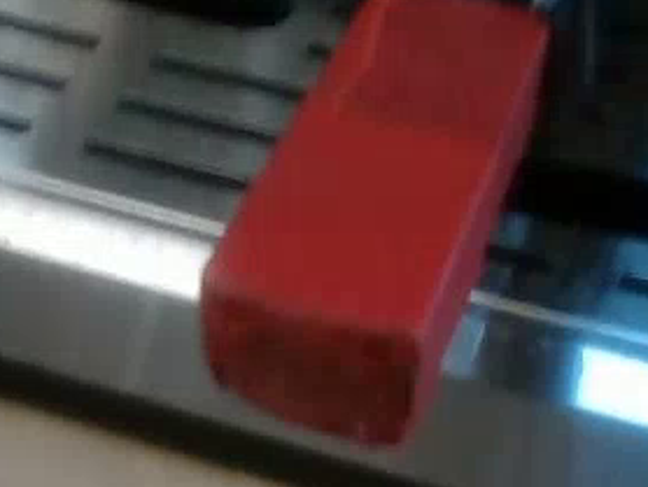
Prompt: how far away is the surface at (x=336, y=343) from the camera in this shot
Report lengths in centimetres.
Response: 12.4 centimetres

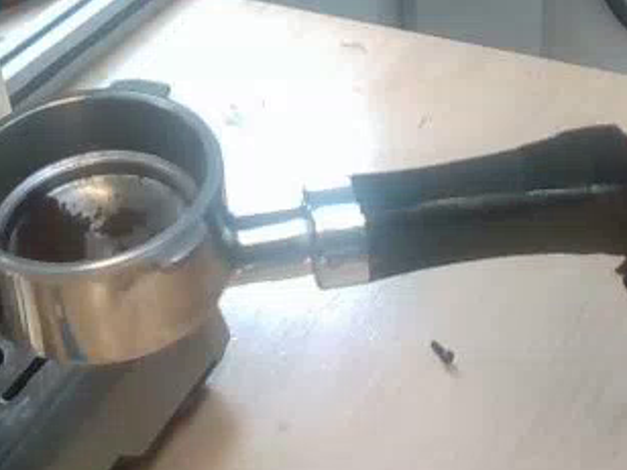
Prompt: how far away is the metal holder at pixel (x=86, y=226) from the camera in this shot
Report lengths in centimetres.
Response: 31.0 centimetres

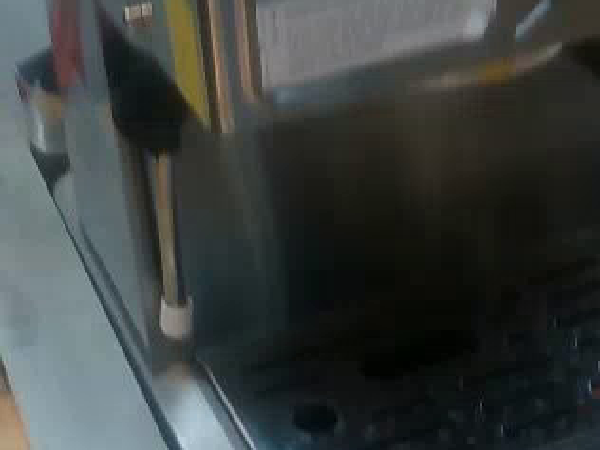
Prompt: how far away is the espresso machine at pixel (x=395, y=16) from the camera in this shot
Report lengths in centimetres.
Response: 30.9 centimetres

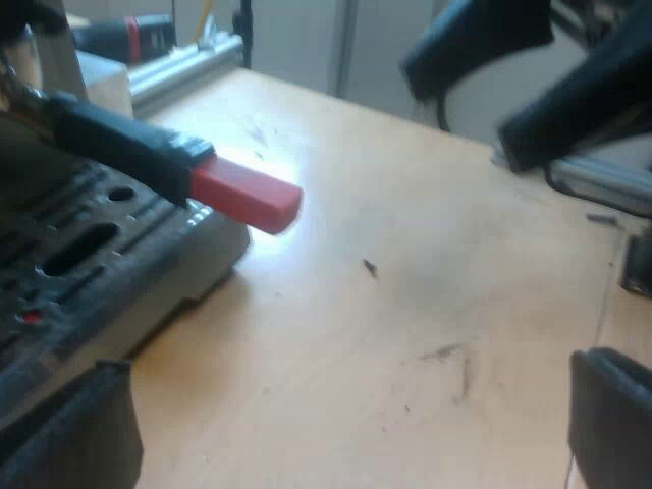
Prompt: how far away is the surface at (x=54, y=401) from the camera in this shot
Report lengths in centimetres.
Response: 9.6 centimetres

